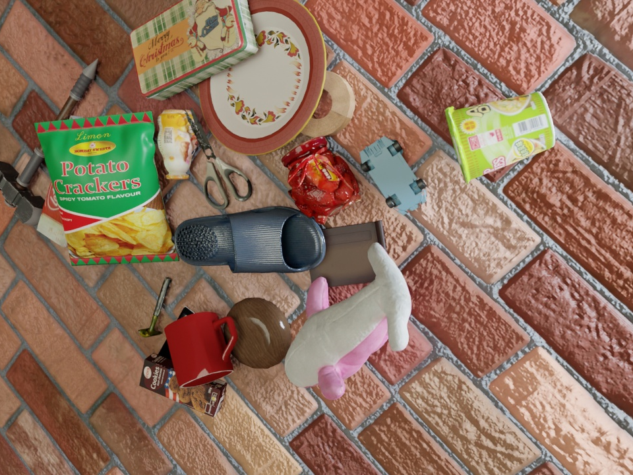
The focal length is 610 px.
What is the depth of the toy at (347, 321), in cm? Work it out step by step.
Endpoints: (285, 370), (406, 280)
Real span ≈ 20.8 cm
Span in the image = sqrt((406 - 285)^2 + (370 - 280)^2) = 151 px
Distance from the camera = focal length * real span / span in the image = 610 * 20.8 / 151 = 84.0 cm
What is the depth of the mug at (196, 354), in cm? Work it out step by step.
Endpoints: (200, 312), (199, 385)
Real span ≈ 11.5 cm
Span in the image = sqrt((200 - 199)^2 + (385 - 312)^2) = 73 px
Distance from the camera = focal length * real span / span in the image = 610 * 11.5 / 73 = 96.1 cm
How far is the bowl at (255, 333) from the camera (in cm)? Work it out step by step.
Endpoints: (259, 297), (259, 368)
Real span ≈ 11.2 cm
Span in the image = 368 - 297 = 71 px
Distance from the camera = focal length * real span / span in the image = 610 * 11.2 / 71 = 96.2 cm
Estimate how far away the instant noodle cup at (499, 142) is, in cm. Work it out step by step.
Endpoints: (453, 147), (552, 118)
Real span ≈ 12.6 cm
Span in the image = sqrt((552 - 453)^2 + (147 - 118)^2) = 103 px
Distance from the camera = focal length * real span / span in the image = 610 * 12.6 / 103 = 74.6 cm
